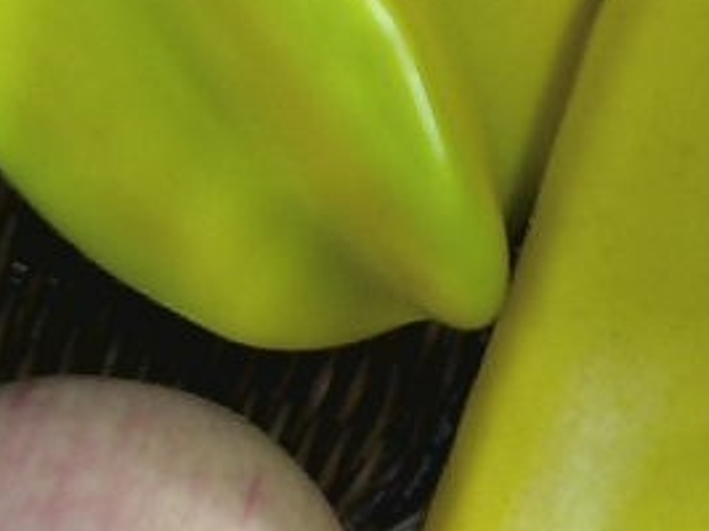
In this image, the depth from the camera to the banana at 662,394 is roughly 131 millimetres.
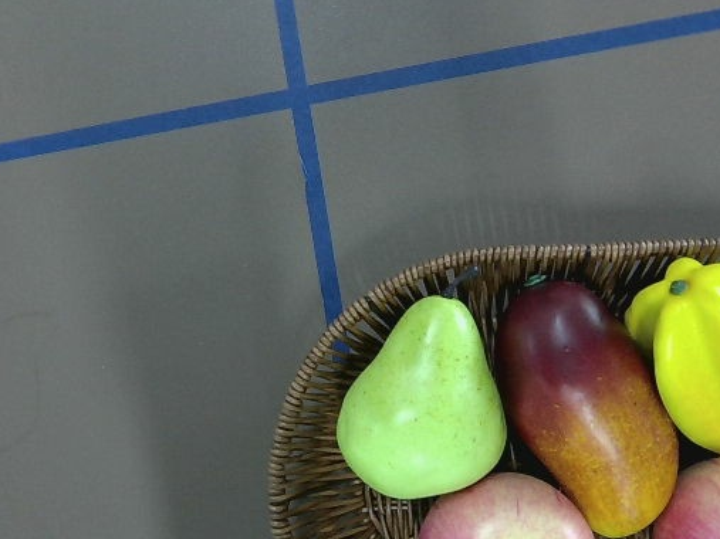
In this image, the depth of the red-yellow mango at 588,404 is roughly 275 millimetres.
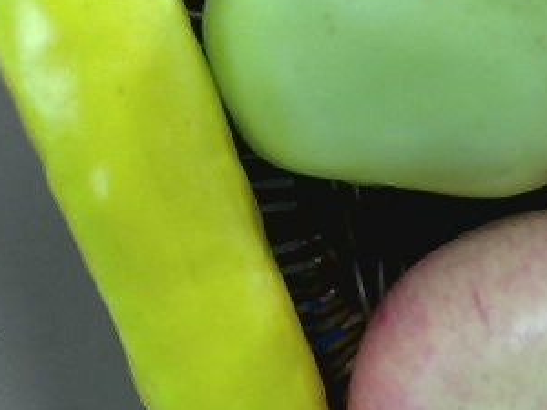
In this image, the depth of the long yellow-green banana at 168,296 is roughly 153 millimetres.
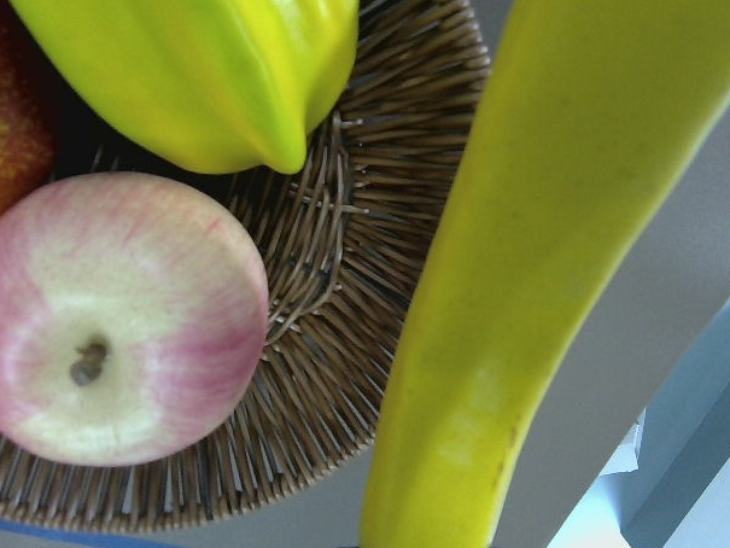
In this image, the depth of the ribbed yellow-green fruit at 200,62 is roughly 117 millimetres.
